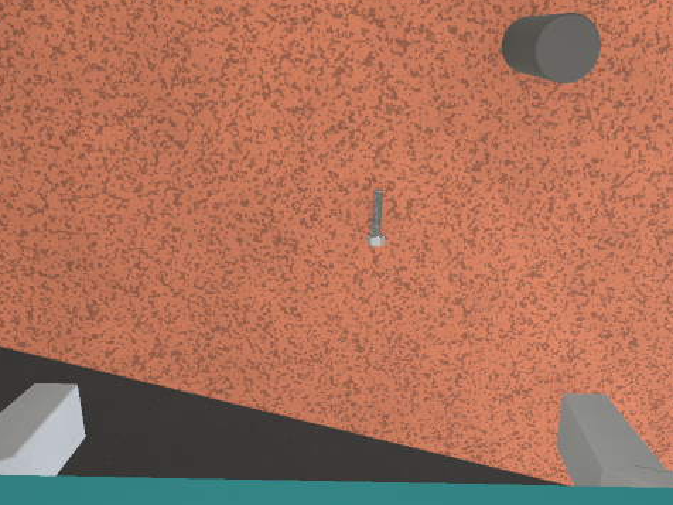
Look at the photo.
Say the depth of the bolt seen at x=376, y=221.
Maybe 15.3 in.
Tell me if the cylinder seen at x=552, y=45 is nearer to the camera than 7.8 in.
no
Give me the range from the camera to the point at x=125, y=311.
16.6 in.
What's the distance to the point at x=660, y=167 from the camera position?
It's about 14.9 in away.
How far is the cylinder seen at x=552, y=45 from the point at x=156, y=471?
My estimate is 51.7 in.
If I drew a straight line from the point at x=125, y=311 to the bolt seen at x=376, y=221, how long would it be?
Close to 6.8 in.
please estimate depth for the point at x=543, y=36
Maybe 11.3 in.
